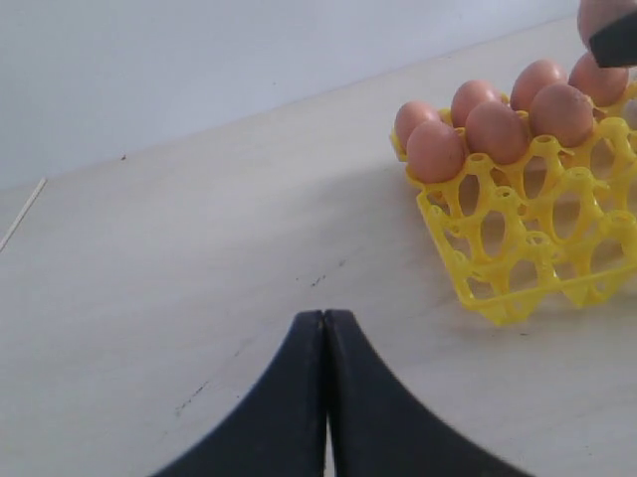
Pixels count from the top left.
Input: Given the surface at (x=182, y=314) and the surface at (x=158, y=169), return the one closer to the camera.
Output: the surface at (x=182, y=314)
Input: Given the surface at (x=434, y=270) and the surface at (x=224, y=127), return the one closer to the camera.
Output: the surface at (x=434, y=270)
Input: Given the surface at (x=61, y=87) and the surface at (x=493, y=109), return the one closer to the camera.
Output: the surface at (x=493, y=109)
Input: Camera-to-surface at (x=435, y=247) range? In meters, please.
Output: 0.370 m
